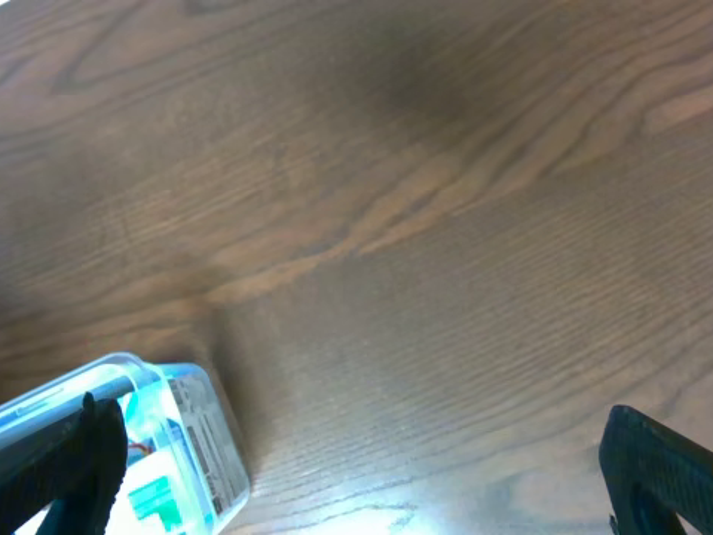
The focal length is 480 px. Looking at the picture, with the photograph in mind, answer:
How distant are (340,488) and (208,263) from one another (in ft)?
0.64

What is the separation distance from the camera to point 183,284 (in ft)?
1.25

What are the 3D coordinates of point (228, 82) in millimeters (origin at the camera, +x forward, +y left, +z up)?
(396, 106, 152)

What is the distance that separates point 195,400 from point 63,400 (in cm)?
8.6

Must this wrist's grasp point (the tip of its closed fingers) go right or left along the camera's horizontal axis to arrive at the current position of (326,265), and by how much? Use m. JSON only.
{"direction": "left", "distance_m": 0.024}

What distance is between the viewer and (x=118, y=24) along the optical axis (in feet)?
1.38

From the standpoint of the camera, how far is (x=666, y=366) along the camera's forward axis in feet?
1.04

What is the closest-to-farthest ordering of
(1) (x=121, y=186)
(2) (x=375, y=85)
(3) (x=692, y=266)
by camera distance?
(3) (x=692, y=266) → (2) (x=375, y=85) → (1) (x=121, y=186)

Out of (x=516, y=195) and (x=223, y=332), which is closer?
(x=516, y=195)

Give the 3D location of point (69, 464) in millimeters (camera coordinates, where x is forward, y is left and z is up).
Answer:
(73, 43, -30)

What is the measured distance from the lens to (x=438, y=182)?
35.7 centimetres

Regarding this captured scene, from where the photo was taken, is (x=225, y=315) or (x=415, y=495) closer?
(x=415, y=495)

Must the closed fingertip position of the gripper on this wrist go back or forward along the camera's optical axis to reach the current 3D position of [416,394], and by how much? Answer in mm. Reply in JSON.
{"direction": "forward", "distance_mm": 247}

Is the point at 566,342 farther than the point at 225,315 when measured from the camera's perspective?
No

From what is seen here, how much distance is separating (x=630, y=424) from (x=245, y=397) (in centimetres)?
31.4

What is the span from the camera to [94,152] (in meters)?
0.41

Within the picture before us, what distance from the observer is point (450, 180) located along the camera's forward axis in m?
0.35

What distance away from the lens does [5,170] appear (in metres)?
0.42

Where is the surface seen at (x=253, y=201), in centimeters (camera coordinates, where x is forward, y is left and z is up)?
(38.0, 8.1, 5.2)

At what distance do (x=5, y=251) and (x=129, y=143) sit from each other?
0.14 m

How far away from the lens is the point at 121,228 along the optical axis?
39.7 cm

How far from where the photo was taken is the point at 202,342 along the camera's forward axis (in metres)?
0.37

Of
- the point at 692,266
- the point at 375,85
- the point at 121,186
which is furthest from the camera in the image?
the point at 121,186

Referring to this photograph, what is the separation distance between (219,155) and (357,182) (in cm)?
11.7

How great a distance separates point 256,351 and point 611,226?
272 millimetres

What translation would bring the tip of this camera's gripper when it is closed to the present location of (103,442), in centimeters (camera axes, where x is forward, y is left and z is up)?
(-1.3, 4.4, 0.5)

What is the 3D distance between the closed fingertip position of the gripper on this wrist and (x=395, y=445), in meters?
0.26
